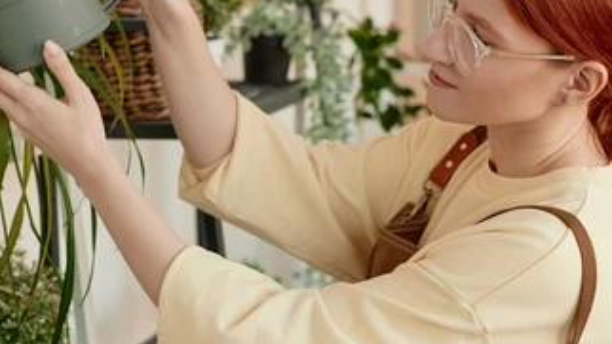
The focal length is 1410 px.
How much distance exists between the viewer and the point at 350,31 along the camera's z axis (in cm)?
250

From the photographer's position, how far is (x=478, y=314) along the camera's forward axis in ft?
3.97

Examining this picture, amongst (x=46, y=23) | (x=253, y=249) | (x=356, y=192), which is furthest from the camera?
(x=253, y=249)

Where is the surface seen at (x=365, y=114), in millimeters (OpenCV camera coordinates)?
(106, -101, 2493)

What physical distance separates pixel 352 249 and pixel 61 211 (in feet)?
1.55

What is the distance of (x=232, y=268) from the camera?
1.22m

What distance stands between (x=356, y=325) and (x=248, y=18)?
0.96 metres

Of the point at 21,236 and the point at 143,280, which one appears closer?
the point at 143,280

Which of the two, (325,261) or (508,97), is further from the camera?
(325,261)

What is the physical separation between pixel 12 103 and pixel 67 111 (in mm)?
47

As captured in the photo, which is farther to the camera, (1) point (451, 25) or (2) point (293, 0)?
(2) point (293, 0)

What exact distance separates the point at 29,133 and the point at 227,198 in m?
0.37

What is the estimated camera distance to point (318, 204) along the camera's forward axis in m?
1.55

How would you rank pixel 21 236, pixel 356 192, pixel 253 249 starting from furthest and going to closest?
1. pixel 253 249
2. pixel 21 236
3. pixel 356 192

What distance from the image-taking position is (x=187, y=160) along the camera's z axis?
153 centimetres

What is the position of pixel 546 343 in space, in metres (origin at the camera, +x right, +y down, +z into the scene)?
(0.21, 0.15, 1.25)

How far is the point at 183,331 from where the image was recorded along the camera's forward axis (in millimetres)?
1202

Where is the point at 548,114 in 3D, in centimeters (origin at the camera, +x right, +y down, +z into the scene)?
(23, -5, 135)

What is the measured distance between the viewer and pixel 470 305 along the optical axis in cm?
121

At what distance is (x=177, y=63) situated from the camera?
1463 mm

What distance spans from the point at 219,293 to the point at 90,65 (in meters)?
0.52

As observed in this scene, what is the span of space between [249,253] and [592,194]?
1646mm

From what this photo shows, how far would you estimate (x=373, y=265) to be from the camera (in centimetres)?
150
